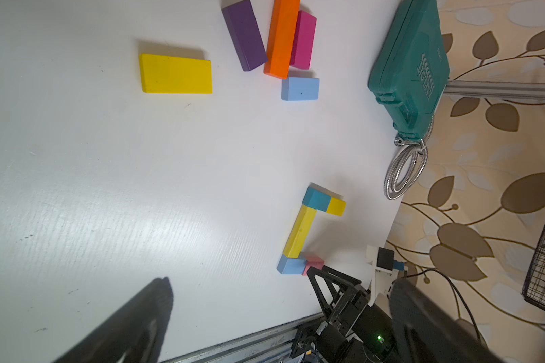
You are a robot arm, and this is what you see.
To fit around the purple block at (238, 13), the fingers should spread 0.031 m.
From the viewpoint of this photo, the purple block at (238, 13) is 0.230 m away.
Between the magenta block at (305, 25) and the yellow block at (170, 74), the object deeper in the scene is the magenta block.
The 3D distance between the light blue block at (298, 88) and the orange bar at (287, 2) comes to 0.092 m.
